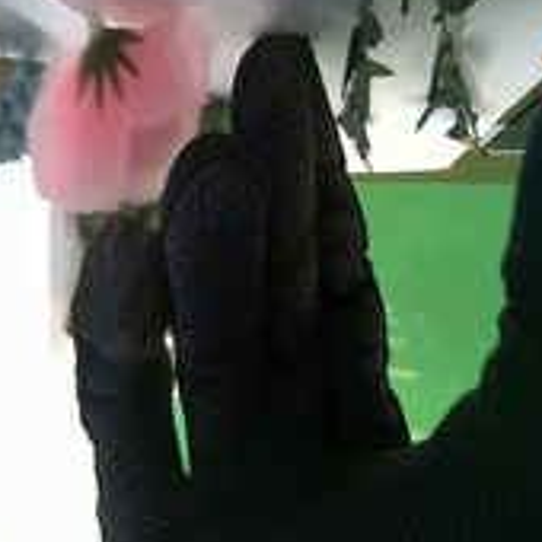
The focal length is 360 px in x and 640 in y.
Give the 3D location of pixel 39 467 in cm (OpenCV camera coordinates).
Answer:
(-168.2, 80.3, 263.2)

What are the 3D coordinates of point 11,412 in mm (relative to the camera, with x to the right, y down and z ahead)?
(-1880, 577, 2614)

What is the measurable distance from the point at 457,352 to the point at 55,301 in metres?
2.714

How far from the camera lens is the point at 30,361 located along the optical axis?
262.7 cm

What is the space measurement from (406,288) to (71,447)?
2676mm

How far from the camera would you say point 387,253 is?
1.135 meters

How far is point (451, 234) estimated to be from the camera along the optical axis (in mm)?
1083

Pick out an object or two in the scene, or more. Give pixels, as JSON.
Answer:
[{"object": "pink flower", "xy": [119, 103]}]

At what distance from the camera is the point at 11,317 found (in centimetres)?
260.2

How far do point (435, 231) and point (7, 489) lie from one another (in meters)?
3.019

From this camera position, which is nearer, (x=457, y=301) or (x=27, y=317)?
(x=457, y=301)

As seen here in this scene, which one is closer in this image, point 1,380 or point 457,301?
point 457,301

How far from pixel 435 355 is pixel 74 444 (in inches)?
107.00

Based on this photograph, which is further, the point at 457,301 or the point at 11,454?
the point at 11,454

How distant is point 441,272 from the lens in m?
1.098

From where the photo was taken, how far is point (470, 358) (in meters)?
1.093

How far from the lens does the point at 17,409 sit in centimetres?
261.7

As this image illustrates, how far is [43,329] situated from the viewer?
2653 mm
